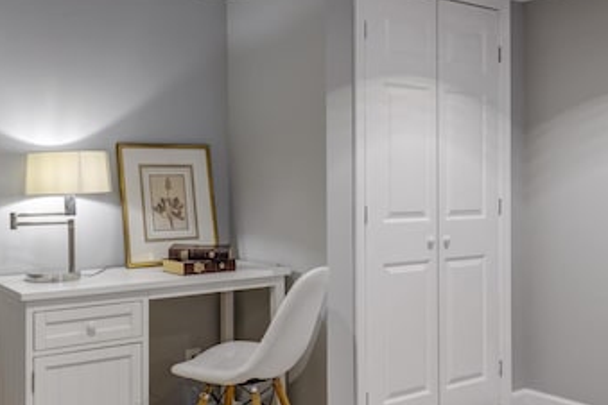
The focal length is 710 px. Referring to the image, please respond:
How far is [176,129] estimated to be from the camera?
12.4ft

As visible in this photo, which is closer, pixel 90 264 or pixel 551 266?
pixel 90 264

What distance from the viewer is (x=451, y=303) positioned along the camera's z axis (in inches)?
151

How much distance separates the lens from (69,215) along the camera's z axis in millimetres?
3213

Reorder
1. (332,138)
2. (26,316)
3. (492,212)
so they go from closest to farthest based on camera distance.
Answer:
(26,316) → (332,138) → (492,212)

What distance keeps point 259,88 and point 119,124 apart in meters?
0.75

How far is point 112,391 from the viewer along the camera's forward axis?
9.55ft

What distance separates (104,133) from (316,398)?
1.65 meters

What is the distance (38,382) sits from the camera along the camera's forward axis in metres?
2.72

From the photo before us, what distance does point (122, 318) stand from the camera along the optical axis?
2.94 meters

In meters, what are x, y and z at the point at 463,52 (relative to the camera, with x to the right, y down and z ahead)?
(0.85, -0.80, 3.85)

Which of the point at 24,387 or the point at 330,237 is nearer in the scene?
the point at 24,387

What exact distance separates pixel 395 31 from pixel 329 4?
17.3 inches

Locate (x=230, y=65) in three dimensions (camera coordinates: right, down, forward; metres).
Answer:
(-0.41, -0.76, 3.93)

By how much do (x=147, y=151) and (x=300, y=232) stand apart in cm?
91

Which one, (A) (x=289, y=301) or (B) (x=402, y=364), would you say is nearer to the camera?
(A) (x=289, y=301)

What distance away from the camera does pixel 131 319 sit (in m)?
2.96

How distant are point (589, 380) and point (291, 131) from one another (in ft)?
6.86

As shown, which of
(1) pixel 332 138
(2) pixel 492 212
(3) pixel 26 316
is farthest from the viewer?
(2) pixel 492 212

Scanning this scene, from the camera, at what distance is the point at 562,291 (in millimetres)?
4042

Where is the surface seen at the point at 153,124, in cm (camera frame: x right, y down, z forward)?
(-79, -41, 369)

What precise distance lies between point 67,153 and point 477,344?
2.39m

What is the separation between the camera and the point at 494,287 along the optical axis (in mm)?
4052
